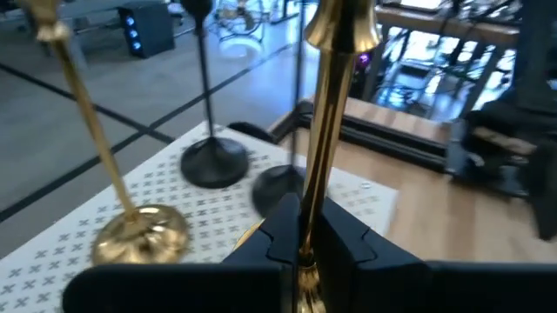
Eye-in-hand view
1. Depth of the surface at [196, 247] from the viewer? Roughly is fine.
9 in.
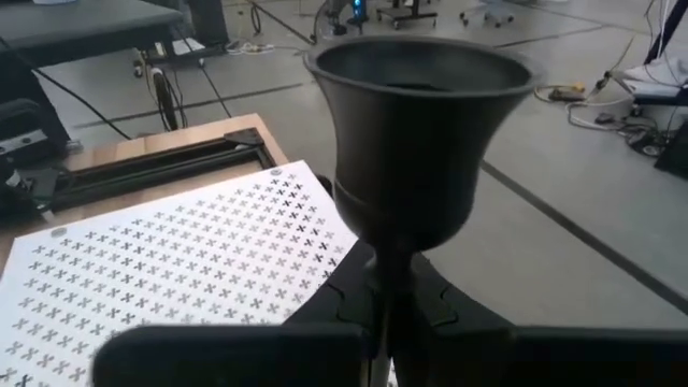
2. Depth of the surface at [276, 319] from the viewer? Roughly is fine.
8 in.
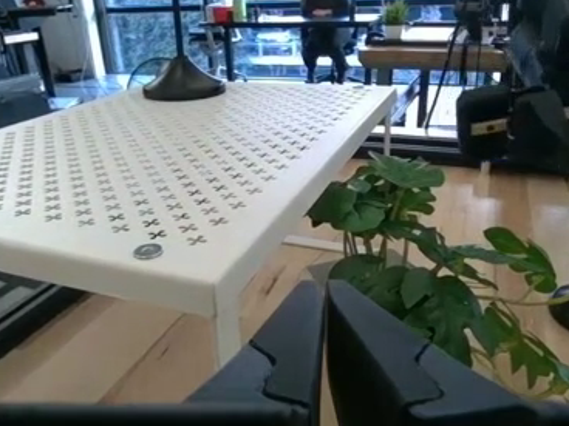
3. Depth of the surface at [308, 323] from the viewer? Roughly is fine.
3 in.
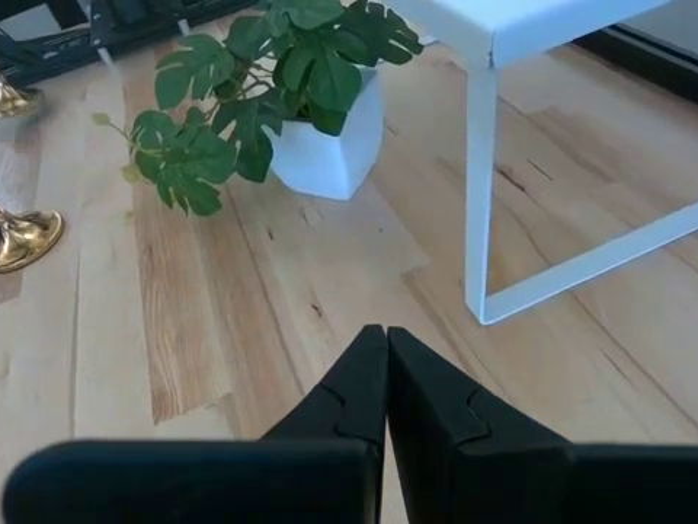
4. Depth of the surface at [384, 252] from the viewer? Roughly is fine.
12 in.
